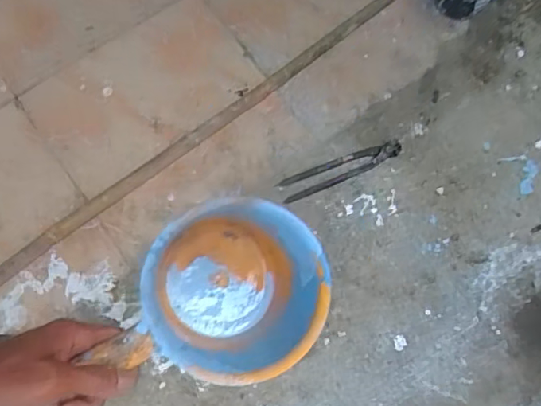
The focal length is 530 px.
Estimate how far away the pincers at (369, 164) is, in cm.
93.6
